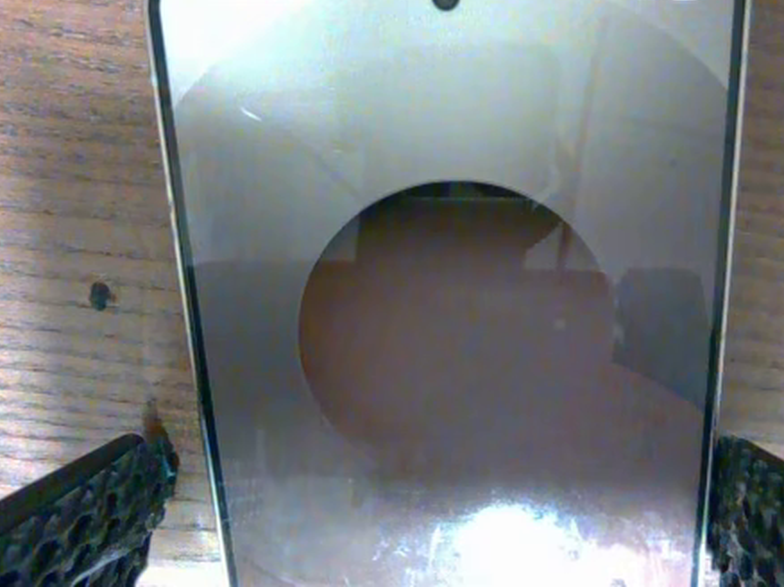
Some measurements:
How far left or right should I steer the arm to line up with the phone @ (453, 265)? Reply in plain English.
Answer: 0.3 cm right, approximately.
How far away does the phone @ (453, 265) sit from the point where this was shot? Reply in plain English.
Answer: That's 8.6 cm.
wrist cam: the phone @ (453, 265) above or below the jaws' center line, how far
Reply in plain English.
Answer: 3.4 cm up in the wrist view.
